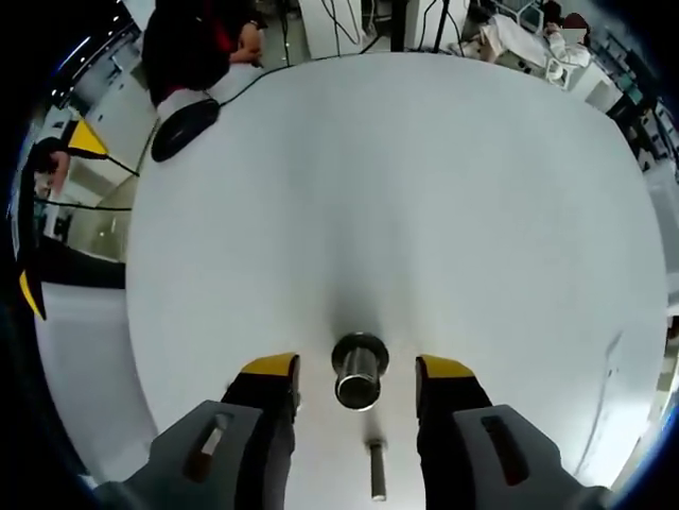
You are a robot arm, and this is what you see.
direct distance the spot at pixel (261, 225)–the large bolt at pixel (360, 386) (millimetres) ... 135
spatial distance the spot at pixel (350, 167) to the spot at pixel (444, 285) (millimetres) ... 113
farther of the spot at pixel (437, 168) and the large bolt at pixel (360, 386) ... spot at pixel (437, 168)
